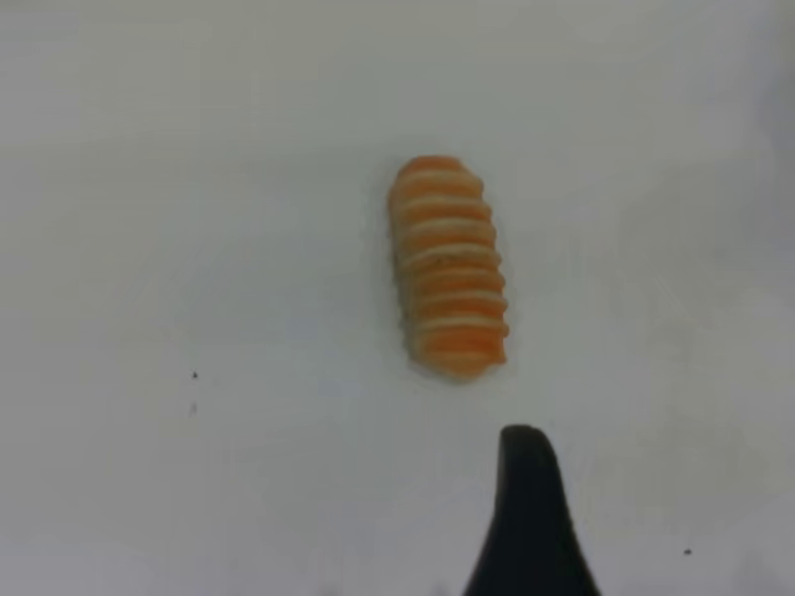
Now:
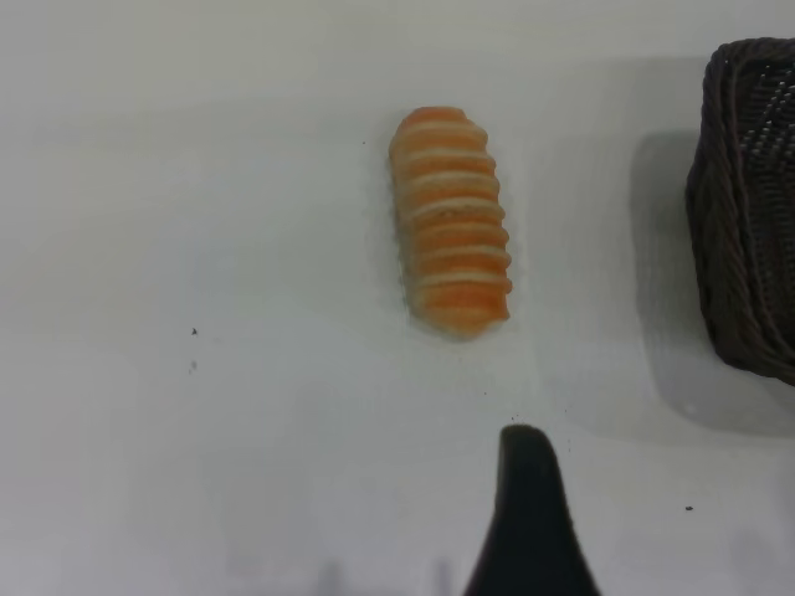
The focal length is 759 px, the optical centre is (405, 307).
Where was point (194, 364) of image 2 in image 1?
[194, 408]
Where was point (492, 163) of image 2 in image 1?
[488, 210]
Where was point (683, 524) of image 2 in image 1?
[682, 569]
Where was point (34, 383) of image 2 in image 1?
[34, 427]
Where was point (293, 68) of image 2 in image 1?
[294, 119]
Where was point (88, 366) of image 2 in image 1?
[89, 411]
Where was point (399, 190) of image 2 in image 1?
[397, 236]
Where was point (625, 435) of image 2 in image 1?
[623, 478]
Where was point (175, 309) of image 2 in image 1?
[176, 354]
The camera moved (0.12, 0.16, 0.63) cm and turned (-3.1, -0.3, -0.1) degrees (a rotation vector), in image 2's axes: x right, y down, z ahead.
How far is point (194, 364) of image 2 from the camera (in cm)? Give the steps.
In image 1: (194, 408)
Lens distortion: small
Corrected for the turn = (194, 408) rotated by (3.1, 0.3, 0.1) degrees = (199, 366)
Shift in x = 199 - 194 = 5 px, too small to triangulate
Estimated depth: about 44.0 cm
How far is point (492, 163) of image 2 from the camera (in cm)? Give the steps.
In image 1: (488, 210)
Lens distortion: small
Corrected for the turn = (488, 210) rotated by (3.1, 0.3, 0.1) degrees = (493, 168)
Shift in y = 168 - 163 = 5 px, too small to triangulate
Estimated depth: about 46.2 cm
